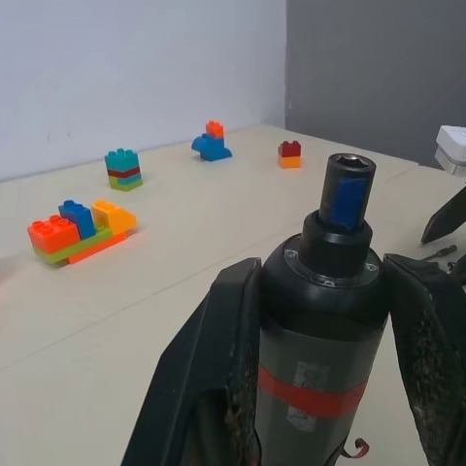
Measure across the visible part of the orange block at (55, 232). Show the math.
True size: about 4.3 cm
Edge pixels: (31, 240), (76, 226)
Apparent size = sqrt((76 - 31)^2 + (240 - 226)^2) = 47 px
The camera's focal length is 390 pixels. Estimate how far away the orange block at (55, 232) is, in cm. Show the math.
Depth = focal length * true size / apparent size = 390 * 4.3 / 47 = 35.7 cm
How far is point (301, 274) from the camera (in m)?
0.090
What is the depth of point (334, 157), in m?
0.086
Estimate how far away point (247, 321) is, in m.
0.072
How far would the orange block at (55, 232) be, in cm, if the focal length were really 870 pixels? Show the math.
Depth = focal length * true size / apparent size = 870 * 4.3 / 47 = 79.6 cm
